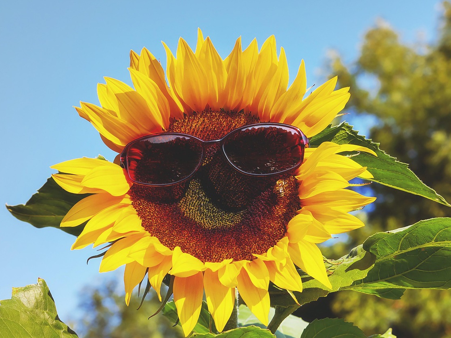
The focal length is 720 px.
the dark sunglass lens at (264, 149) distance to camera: 55.0 centimeters
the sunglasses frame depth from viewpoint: 55.0 centimeters
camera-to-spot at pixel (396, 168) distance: 54.5 centimeters
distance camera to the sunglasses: 54.7 centimeters
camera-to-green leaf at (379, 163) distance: 55.1 centimeters
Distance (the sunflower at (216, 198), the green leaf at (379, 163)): 12.9 centimeters
